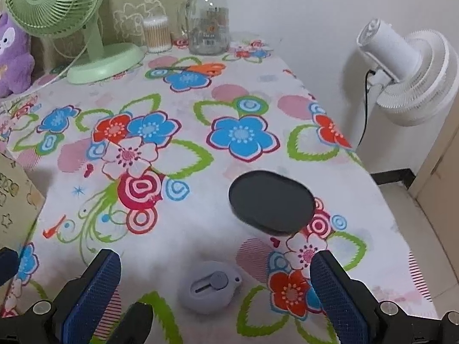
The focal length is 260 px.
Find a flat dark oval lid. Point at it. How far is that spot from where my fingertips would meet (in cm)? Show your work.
Where the fingertips would meet: at (216, 254), depth ≈ 12.9 cm
Flat dark oval lid: at (271, 202), depth ≈ 21.2 cm
Ahead = object depth - fingertip depth = 21.2 - 12.9 = 8.3 cm
Right of the fingertips ≈ 4.6 cm
Down from the fingertips ≈ -2.0 cm
Total distance = sqrt(ahead^2 + right^2 + down^2) = sqrt(8.3^2 + 4.6^2 + (-2.0)^2) = 9.7 cm
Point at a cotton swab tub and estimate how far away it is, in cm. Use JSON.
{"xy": [157, 34], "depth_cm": 48.2}
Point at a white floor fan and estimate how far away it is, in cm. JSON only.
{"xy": [409, 77], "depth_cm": 46.7}
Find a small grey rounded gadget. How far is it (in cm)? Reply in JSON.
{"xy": [209, 289], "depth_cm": 17.2}
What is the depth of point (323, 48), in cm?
61.9
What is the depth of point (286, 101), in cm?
34.7
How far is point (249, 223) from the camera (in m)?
0.218
